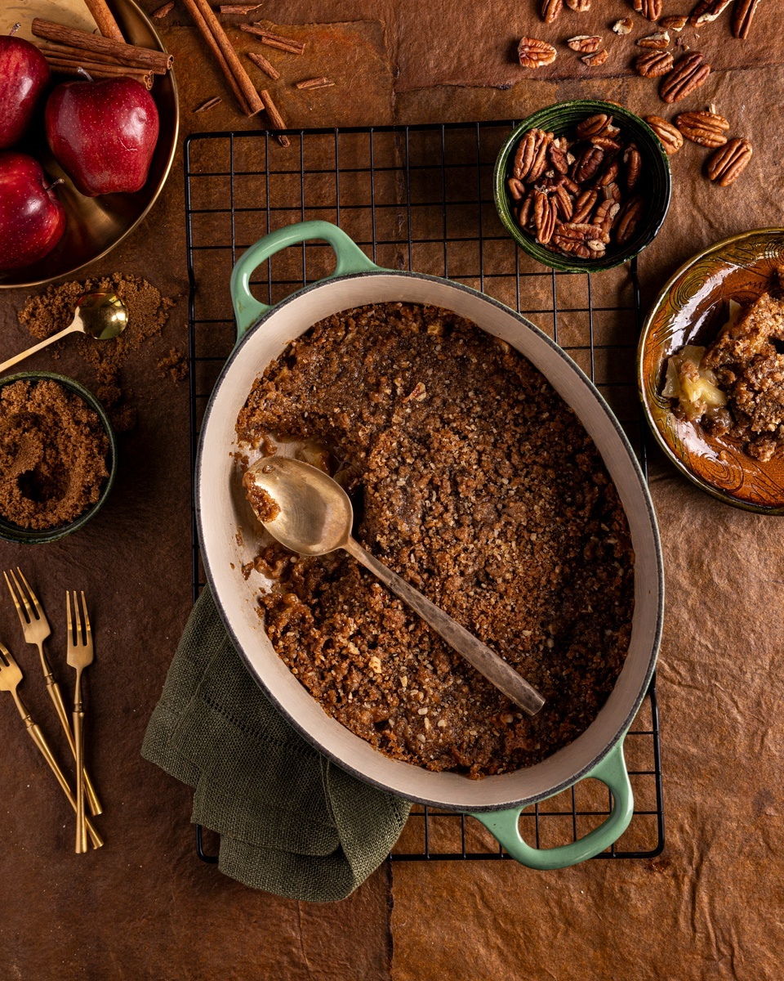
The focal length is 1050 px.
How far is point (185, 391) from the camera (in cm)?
65.9
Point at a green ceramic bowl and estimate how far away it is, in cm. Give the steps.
Position in the image: (565, 127)
Endpoints: (495, 170), (670, 191)
Apparent size = √((670 − 495)² + (191 − 170)²) = 176 px
Real size ≈ 9.9 cm
Distance from the camera = focal length × real size / apparent size = 1050 × 9.9 / 176 = 59.1 cm
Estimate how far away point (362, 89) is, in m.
0.657
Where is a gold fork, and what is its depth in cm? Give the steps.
Position in the image: (79, 662)
Endpoints: (75, 592), (82, 850)
Apparent size = √((82 − 75)² + (850 − 592)²) = 258 px
Real size ≈ 16.3 cm
Distance from the camera = focal length × real size / apparent size = 1050 × 16.3 / 258 = 66.3 cm
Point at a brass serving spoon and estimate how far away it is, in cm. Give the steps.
Position in the image: (328, 530)
Endpoints: (251, 465), (540, 706)
Apparent size = √((540 − 251)² + (706 − 465)²) = 376 px
Real size ≈ 21.5 cm
Distance from the camera = focal length × real size / apparent size = 1050 × 21.5 / 376 = 60.0 cm
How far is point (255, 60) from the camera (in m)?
0.653
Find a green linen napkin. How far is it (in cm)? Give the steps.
Position in the image: (263, 776)
Endpoints: (171, 664), (354, 888)
Apparent size = √((354 − 171)² + (888 − 664)²) = 289 px
Real size ≈ 16.6 cm
Distance from the camera = focal length × real size / apparent size = 1050 × 16.6 / 289 = 60.3 cm
